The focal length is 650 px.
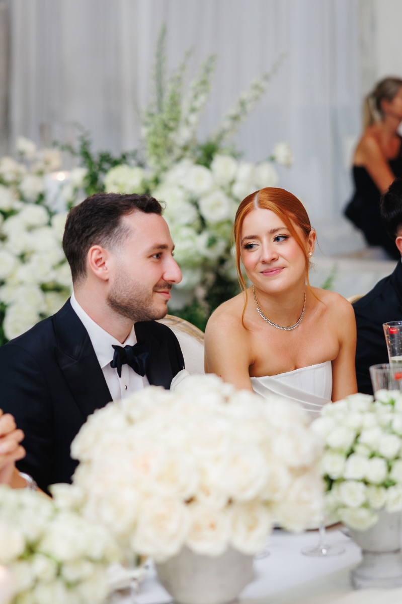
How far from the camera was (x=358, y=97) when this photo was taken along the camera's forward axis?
16.7 feet

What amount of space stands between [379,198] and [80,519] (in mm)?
4443

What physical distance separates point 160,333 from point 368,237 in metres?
3.16

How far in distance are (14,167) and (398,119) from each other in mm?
3171

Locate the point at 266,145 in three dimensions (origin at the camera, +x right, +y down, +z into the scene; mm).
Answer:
(533, -1261, 5219)

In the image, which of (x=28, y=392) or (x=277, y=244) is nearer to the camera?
(x=28, y=392)

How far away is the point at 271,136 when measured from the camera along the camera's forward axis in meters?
5.20

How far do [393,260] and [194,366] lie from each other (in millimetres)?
2887

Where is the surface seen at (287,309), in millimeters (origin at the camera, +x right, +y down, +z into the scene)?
(317, 28, 2361)

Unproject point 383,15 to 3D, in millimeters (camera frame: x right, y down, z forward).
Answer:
(1391, -2183, 4930)

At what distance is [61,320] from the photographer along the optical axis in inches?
75.6

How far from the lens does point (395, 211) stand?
2609mm

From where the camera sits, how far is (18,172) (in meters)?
2.99

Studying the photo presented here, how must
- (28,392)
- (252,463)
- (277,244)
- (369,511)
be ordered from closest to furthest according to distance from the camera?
1. (252,463)
2. (369,511)
3. (28,392)
4. (277,244)

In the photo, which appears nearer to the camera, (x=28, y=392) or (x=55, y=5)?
(x=28, y=392)

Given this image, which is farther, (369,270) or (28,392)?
(369,270)

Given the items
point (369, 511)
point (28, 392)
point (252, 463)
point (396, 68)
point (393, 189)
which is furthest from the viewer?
point (396, 68)

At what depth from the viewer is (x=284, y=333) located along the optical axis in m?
2.38

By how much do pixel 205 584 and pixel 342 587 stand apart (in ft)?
0.97

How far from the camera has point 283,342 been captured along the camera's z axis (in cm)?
237

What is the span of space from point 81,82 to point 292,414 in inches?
191

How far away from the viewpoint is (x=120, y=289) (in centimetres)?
189

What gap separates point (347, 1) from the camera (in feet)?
16.5
